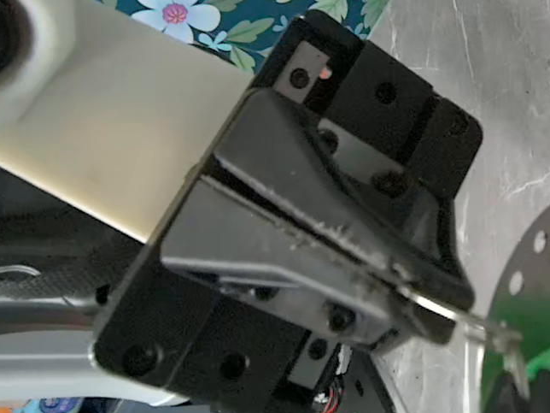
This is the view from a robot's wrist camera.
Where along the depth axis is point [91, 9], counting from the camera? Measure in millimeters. 163 millimeters
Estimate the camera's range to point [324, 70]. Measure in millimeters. 189 millimeters
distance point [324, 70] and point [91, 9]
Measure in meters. 0.062 meters
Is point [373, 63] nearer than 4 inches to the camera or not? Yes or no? No
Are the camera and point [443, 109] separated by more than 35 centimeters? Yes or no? No
